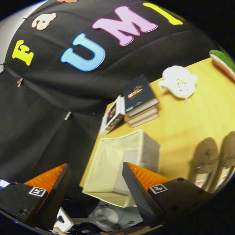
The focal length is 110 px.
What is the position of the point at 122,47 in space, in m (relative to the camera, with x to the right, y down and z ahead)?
(0.064, -0.529, 0.565)

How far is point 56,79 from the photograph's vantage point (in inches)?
31.11

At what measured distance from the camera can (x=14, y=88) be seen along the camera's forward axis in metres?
0.696

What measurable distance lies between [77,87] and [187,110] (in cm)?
85.1

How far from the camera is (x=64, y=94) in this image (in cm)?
93.3

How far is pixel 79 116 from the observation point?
3.595 ft

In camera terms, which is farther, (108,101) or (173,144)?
(108,101)

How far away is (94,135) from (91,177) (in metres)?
0.848

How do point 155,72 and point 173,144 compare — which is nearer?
point 173,144

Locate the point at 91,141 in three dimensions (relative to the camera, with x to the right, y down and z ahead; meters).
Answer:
(-0.272, 0.296, 1.081)

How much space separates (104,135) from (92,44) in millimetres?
743

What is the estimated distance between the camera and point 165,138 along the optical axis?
0.409 meters

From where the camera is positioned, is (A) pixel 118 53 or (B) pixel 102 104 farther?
(B) pixel 102 104

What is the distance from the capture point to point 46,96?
917 millimetres

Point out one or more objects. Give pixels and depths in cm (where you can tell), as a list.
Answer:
- wooden table (195, 121)
- leaning book (112, 115): 61.1 cm
- pale fabric storage box (114, 162): 40.8 cm
- white stand (107, 217)

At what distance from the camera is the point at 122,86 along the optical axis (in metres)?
0.834

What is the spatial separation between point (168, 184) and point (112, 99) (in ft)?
3.006

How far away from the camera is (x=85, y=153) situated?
3.247 feet
